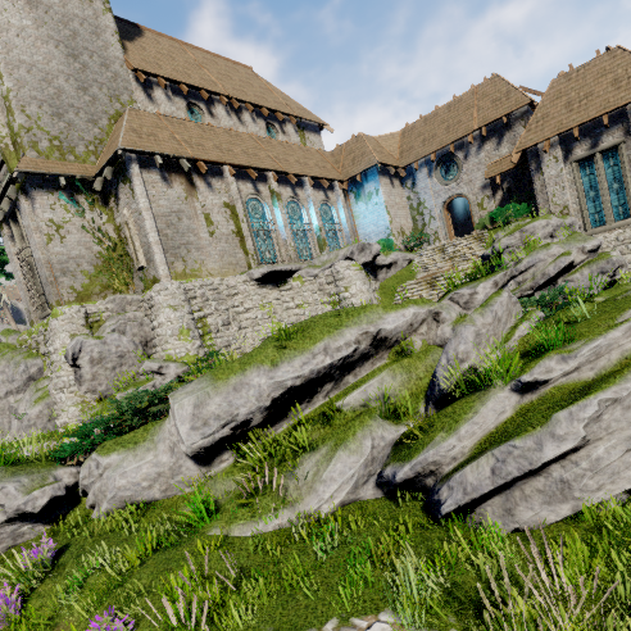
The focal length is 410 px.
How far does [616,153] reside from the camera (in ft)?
62.7

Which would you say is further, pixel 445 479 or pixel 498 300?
pixel 498 300

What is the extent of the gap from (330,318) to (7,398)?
18.0m

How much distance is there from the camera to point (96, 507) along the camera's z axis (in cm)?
985

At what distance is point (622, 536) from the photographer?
4.67 meters

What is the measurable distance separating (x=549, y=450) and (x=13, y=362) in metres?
23.2

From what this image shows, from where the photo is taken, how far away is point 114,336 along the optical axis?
17.4 meters

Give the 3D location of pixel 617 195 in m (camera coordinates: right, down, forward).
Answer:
(14.58, -5.73, 19.25)

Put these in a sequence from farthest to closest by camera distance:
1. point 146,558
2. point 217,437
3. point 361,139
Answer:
point 361,139 > point 217,437 > point 146,558

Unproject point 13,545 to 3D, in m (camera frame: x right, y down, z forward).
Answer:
(-6.80, 5.25, 9.42)

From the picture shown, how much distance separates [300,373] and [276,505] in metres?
2.87

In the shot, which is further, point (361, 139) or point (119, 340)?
point (361, 139)

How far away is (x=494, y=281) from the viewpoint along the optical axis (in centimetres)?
1038

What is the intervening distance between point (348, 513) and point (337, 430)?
1706 millimetres

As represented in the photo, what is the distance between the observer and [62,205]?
19883 mm

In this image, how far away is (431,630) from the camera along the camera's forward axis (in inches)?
173

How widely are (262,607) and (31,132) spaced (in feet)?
71.5

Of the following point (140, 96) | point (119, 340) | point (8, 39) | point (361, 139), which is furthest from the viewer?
point (361, 139)

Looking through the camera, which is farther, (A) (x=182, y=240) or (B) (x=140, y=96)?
(B) (x=140, y=96)

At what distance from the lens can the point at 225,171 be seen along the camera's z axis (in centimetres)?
2250

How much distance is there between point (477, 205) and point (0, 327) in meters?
80.2

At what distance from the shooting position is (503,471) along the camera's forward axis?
5553 millimetres

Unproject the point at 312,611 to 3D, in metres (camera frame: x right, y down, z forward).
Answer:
(-0.04, 4.06, 5.29)
